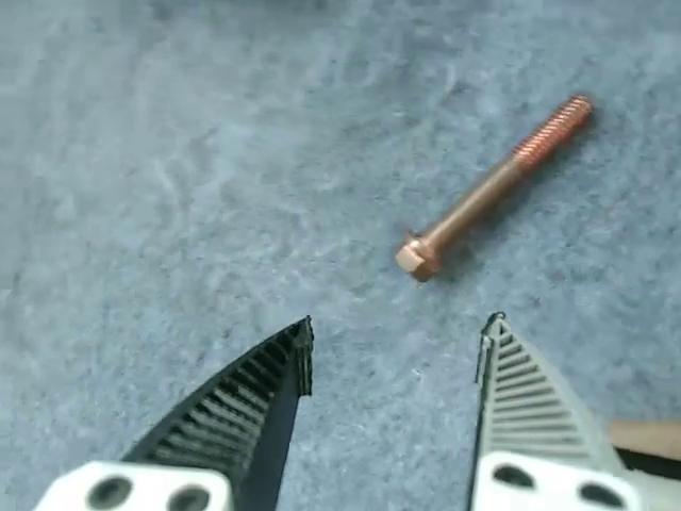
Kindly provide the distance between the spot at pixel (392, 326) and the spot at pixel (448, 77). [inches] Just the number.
3.4

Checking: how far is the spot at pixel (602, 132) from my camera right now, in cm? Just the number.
14.7

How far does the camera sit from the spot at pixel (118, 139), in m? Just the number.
0.190

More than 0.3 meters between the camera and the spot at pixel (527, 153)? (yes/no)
No.

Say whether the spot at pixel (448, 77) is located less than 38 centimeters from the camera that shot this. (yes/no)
Yes.

